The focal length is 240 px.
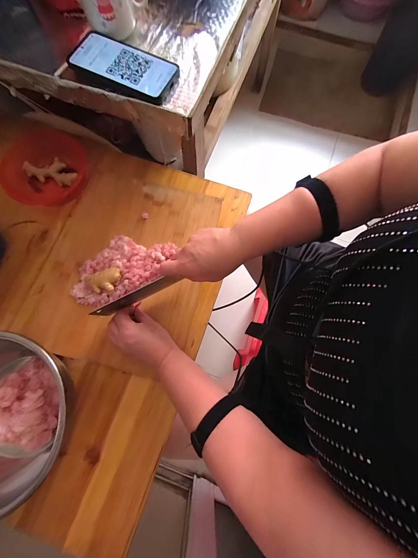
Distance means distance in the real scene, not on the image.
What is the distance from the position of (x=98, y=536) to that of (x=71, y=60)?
0.777 metres

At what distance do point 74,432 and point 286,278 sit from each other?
499 millimetres

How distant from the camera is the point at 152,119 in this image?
0.393 m

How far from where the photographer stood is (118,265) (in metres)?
0.456

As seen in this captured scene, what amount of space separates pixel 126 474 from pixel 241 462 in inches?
11.86

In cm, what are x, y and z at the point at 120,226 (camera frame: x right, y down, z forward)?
(-19.5, -11.7, 52.7)

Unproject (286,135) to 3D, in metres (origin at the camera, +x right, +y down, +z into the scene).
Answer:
(0.418, -0.776, 1.292)

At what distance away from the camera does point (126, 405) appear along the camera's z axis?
45.0 cm

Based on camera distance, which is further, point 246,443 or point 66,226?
point 66,226

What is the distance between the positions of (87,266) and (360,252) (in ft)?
1.485

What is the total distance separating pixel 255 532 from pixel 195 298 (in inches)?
13.21

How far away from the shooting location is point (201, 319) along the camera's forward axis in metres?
0.482

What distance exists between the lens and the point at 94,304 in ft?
1.501

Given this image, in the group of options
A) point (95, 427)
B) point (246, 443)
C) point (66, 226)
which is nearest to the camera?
point (246, 443)

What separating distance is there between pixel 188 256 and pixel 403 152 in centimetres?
27.3

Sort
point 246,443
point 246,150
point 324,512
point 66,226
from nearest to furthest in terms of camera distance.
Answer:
point 324,512
point 246,443
point 66,226
point 246,150

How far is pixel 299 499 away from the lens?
0.196 meters

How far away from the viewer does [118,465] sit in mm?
434

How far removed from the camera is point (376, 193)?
0.298 meters

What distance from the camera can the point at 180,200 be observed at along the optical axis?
52.0 centimetres

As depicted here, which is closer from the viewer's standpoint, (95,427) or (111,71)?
(111,71)

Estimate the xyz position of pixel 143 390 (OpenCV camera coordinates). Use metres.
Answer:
(-0.124, 0.209, 0.448)

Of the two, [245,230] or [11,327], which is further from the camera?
[11,327]
